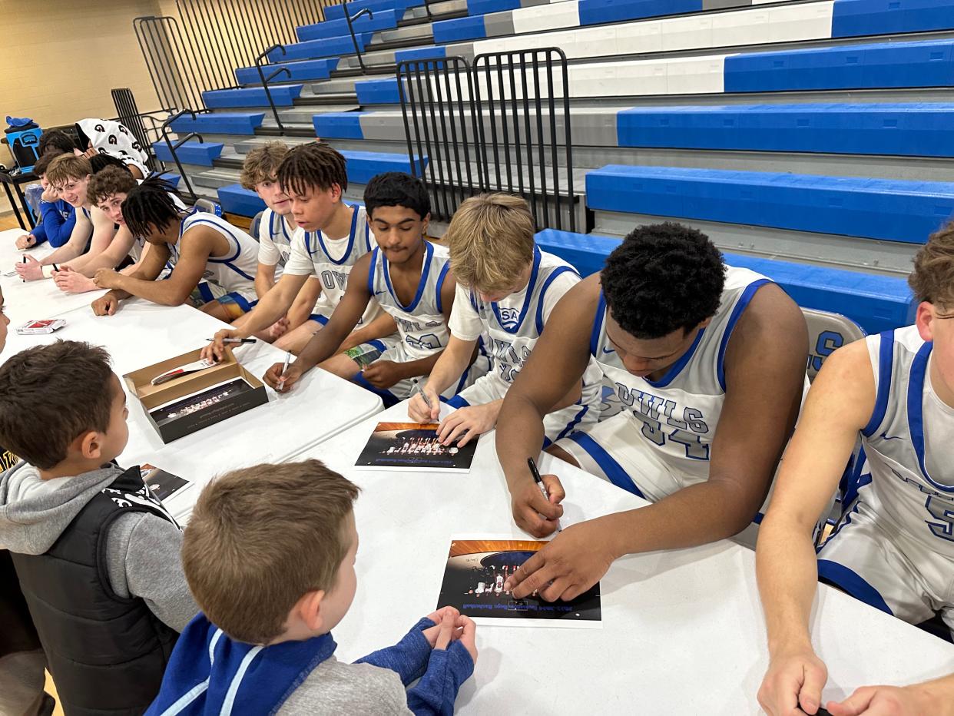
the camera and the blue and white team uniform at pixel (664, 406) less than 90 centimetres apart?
No.

